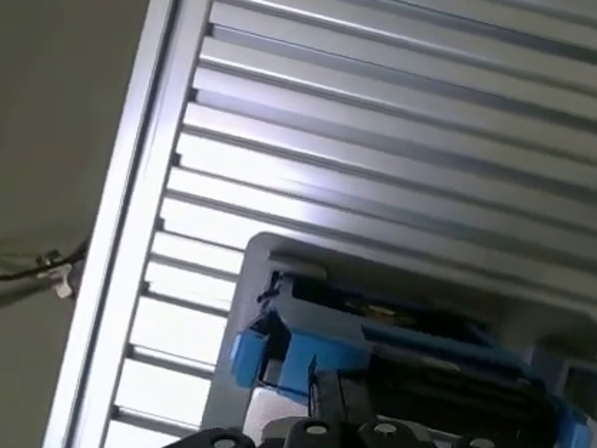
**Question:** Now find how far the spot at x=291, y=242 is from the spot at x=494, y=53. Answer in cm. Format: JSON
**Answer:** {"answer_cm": 16.3}

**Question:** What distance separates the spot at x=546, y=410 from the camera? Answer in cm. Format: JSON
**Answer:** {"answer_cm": 18.7}

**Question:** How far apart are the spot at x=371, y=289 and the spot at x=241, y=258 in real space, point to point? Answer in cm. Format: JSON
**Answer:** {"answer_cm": 7.9}

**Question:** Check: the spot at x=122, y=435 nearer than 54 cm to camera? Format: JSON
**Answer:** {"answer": true}

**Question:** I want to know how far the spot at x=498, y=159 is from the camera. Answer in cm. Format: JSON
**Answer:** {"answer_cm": 33.5}

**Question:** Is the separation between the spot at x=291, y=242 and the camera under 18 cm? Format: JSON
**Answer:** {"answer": false}

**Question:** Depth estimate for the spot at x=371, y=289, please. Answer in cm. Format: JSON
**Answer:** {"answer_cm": 33.6}

